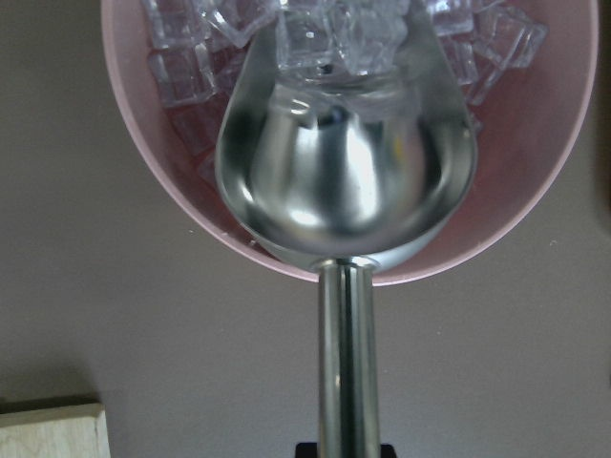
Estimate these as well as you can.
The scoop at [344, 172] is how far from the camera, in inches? 4.5 in
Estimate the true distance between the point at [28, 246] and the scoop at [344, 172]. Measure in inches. 8.3 in
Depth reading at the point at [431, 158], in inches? 4.7 in
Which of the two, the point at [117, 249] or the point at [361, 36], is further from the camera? the point at [117, 249]
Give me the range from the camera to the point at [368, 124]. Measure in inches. 4.7 in
